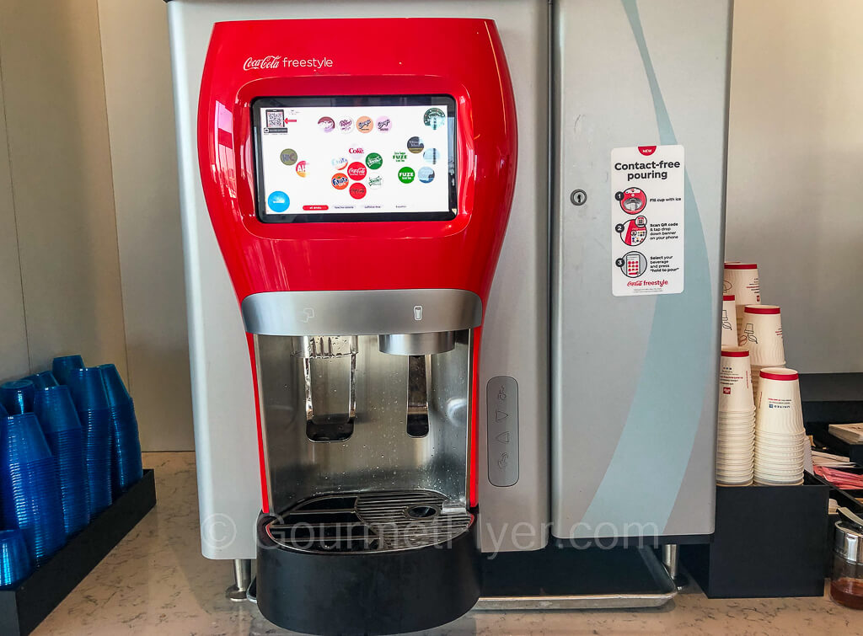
How far off is the red machine housing from whoever took this picture?

1.66 meters

The drip tray @ (369,523) vs the surface at (749,333): is the first one nearer the camera?

Yes

how far apart the drip tray @ (369,523) and the red machine housing @ (360,73)

0.77 meters

